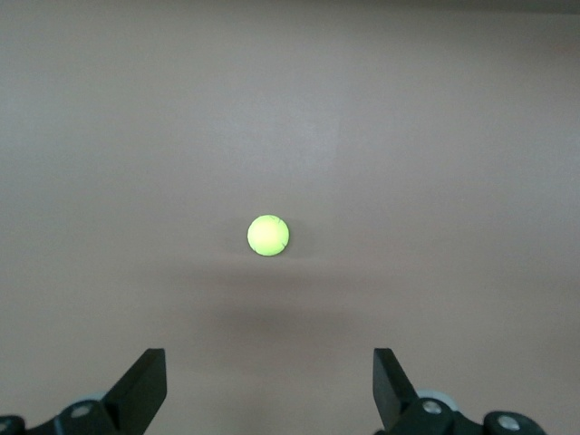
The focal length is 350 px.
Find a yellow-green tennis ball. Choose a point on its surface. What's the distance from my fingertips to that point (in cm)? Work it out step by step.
Where the fingertips would meet: pixel (270, 354), depth ≈ 16.4 cm
Yellow-green tennis ball: pixel (268, 235), depth ≈ 55.0 cm
Ahead = object depth - fingertip depth = 55.0 - 16.4 = 38.6 cm
Right of the fingertips ≈ -2.7 cm
Down from the fingertips ≈ -4.1 cm
Straight-line distance = √(ahead² + right² + down²) = √(38.6² + (-2.7)² + (-4.1)²) = 38.9 cm
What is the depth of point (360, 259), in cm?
60.4
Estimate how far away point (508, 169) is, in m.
0.591
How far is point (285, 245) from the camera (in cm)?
56.5
